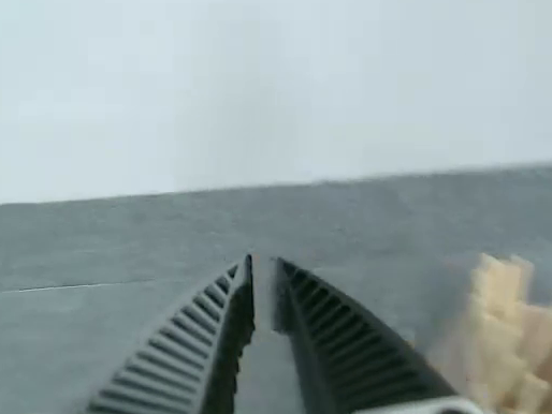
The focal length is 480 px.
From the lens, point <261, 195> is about 523 millimeters away.
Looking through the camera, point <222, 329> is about 101 millimeters away.
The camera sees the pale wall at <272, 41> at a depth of 400 millimeters.
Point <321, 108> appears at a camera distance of 467 millimeters.
